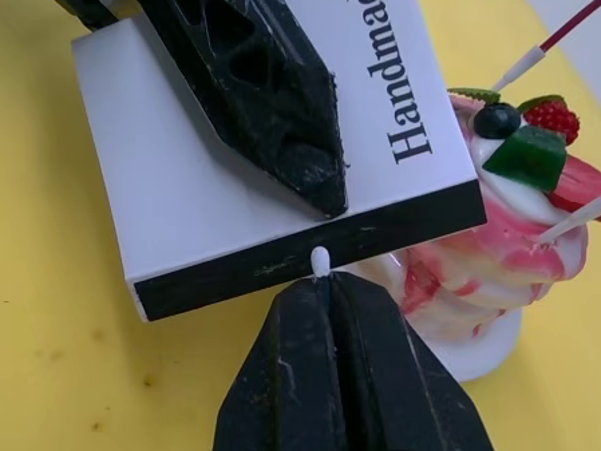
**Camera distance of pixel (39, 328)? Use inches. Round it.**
The depth is 6in.

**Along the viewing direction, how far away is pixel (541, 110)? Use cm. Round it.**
Roughly 19cm.

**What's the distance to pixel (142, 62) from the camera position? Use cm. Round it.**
It's about 12cm away.

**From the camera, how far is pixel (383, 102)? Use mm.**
Roughly 122mm from the viewpoint.

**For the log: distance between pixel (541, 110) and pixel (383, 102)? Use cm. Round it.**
Around 9cm, point to point.

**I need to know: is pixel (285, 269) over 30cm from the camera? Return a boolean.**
False

